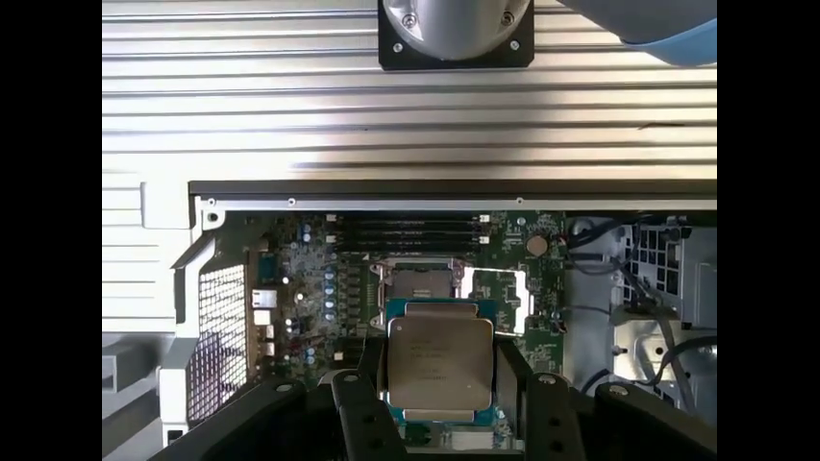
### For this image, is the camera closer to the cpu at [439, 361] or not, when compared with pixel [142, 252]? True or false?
True

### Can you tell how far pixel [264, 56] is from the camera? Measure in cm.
22.2 centimeters

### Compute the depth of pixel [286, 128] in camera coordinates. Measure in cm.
22.5 centimeters

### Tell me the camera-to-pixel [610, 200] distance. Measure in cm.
22.9 centimeters

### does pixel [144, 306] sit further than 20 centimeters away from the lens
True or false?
True

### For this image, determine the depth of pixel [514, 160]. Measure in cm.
22.4 centimeters

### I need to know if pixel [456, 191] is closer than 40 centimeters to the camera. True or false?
True

